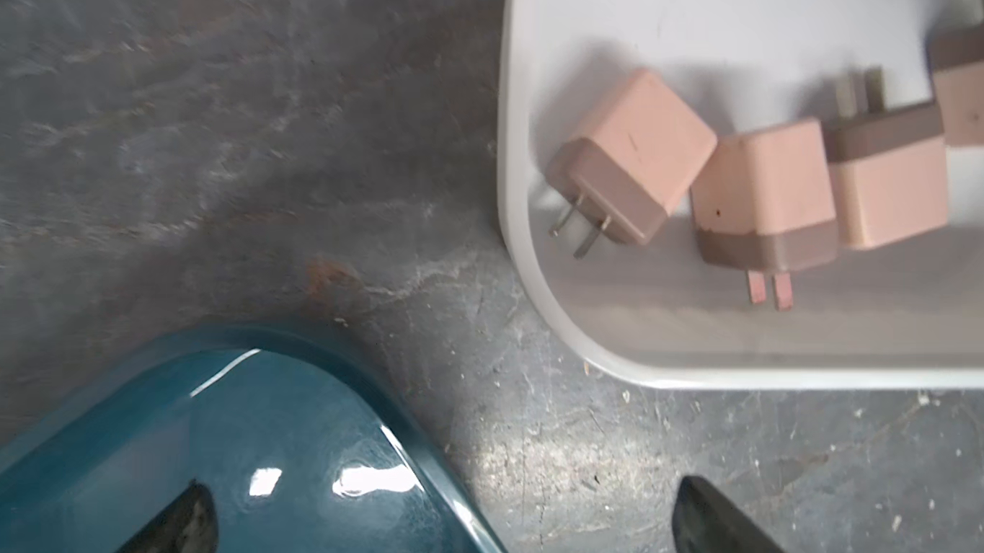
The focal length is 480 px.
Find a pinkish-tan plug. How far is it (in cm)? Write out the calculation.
Pixel: (626, 167)
Endpoints: (577, 130), (670, 215)
Span in the image = √((670 - 577)² + (215 - 130)²) = 126 px
Real span ≈ 4.2 cm
Distance = focal length × real span / span in the image = 480 × 4.2 / 126 = 16.0 cm
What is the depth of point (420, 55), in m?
0.182
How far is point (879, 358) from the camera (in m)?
0.145
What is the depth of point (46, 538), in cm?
18.1
